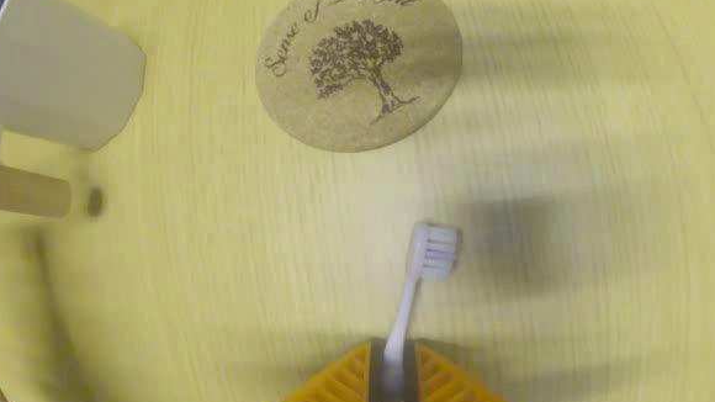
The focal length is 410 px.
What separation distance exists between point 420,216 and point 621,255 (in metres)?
0.081

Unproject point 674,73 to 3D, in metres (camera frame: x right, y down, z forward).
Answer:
(0.139, -0.067, 0.131)

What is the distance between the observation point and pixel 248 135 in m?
0.169

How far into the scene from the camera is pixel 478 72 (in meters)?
0.151

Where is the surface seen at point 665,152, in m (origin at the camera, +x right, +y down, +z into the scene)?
(0.124, -0.024, 0.130)

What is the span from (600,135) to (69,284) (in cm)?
28.1

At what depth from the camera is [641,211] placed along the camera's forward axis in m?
0.130

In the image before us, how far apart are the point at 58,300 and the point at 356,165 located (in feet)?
0.669

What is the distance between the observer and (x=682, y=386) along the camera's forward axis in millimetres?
114

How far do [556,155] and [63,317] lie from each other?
0.912ft

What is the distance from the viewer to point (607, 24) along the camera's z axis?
141 millimetres

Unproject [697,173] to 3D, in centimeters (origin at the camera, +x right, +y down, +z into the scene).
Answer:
(14.1, -1.5, 12.5)

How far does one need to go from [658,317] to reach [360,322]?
12.2 centimetres

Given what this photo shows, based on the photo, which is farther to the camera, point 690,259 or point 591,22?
point 591,22

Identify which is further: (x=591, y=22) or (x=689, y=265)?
(x=591, y=22)

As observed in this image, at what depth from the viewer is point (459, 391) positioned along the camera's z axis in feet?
0.345

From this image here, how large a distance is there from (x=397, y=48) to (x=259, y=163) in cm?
7.8

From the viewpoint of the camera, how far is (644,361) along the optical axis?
0.121 m

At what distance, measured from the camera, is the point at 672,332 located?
0.120 meters

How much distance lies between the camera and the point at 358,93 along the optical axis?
0.156 meters
